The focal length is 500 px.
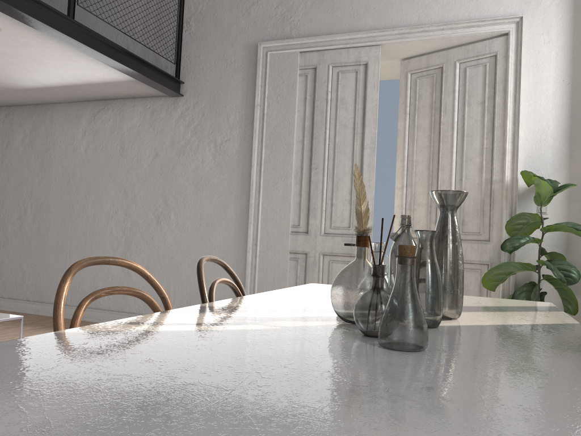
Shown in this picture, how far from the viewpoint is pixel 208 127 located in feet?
16.9

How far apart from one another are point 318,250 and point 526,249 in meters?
1.76

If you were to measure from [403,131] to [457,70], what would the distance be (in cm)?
72

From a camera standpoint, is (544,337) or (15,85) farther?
(15,85)

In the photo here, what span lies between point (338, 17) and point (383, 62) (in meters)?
0.66

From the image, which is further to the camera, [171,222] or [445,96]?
[171,222]

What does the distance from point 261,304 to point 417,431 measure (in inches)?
42.4

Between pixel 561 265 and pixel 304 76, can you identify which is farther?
pixel 304 76

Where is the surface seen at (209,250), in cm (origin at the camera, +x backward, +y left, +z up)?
(-507, 82, -28)

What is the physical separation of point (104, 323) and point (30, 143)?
18.6 feet

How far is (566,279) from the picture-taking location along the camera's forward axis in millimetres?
3427

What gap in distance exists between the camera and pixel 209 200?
201 inches

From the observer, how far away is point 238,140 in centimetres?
503

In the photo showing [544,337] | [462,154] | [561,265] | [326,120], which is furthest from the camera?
[326,120]

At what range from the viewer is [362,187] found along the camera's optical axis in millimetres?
1416

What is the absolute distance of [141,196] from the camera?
213 inches

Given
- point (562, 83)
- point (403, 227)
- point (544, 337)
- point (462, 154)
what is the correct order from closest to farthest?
point (544, 337) → point (403, 227) → point (562, 83) → point (462, 154)

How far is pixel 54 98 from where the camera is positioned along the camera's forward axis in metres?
5.67

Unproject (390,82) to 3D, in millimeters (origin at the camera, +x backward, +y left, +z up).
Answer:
(-42504, -8412, 11798)

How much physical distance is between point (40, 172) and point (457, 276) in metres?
5.68

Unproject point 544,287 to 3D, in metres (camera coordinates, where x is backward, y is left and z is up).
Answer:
(-3.99, -2.01, -0.52)

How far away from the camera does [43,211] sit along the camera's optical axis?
5.88 meters

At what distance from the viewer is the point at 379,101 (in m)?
43.4
